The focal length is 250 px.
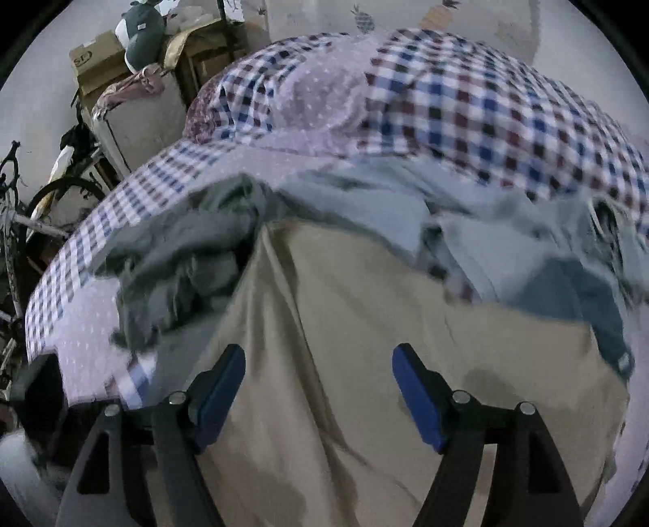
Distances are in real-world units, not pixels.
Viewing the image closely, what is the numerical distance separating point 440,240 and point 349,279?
0.446ft

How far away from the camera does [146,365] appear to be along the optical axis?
249 mm

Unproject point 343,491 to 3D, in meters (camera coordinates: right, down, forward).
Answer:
(0.020, 0.181, 0.160)

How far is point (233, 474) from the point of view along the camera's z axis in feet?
0.584

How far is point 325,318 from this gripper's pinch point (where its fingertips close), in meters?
0.087

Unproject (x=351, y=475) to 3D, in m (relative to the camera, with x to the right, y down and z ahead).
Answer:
(0.026, 0.163, 0.164)

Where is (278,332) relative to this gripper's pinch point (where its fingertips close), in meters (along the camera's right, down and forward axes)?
(-0.039, 0.009, 0.093)

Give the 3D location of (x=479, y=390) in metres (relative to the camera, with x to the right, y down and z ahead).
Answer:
(0.116, 0.078, 0.143)

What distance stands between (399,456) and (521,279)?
0.222 metres

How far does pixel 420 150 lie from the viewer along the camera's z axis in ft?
1.254

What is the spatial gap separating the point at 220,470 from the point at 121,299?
26.4 centimetres

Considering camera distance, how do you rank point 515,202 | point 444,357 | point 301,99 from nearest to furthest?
point 444,357, point 515,202, point 301,99

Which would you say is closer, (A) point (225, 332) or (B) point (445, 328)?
(B) point (445, 328)

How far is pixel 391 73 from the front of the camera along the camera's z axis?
1.009 feet

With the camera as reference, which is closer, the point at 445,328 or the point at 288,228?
the point at 445,328

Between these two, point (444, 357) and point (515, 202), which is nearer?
point (444, 357)

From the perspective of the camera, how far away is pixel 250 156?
473 mm

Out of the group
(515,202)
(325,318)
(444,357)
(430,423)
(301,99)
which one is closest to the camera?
(430,423)

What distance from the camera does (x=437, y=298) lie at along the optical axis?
211mm

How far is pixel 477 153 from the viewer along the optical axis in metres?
0.327

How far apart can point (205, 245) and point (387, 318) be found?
8.18 inches

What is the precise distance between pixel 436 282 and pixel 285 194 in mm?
230

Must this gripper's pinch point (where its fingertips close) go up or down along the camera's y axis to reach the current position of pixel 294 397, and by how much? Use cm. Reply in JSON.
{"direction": "down", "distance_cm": 6.4}

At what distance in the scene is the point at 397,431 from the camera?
16.2cm

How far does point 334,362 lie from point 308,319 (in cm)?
4.4

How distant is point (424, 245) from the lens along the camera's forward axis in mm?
279

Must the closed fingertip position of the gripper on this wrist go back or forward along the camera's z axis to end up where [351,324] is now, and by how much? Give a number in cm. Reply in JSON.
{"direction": "forward", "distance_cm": 7.7}
